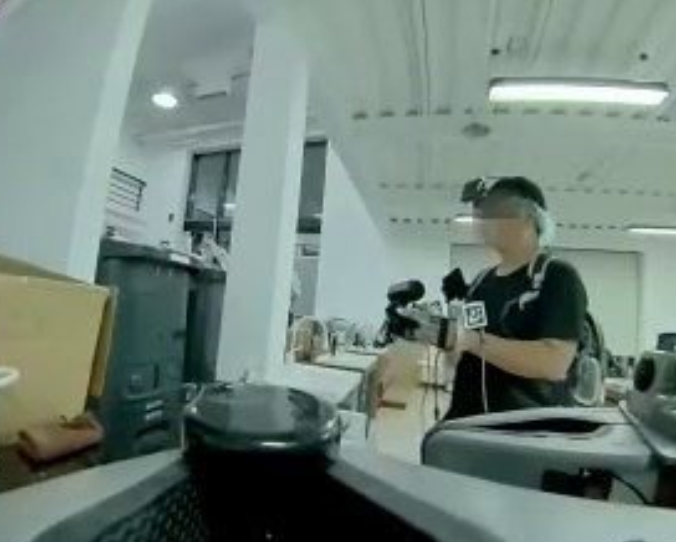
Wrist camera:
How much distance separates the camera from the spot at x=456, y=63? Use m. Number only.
2.525

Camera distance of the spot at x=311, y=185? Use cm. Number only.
605.8

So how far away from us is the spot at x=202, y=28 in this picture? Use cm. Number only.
415.9

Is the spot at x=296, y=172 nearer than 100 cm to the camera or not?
nope

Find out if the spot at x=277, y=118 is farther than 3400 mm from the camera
nope

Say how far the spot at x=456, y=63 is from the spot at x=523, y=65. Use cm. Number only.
47.2

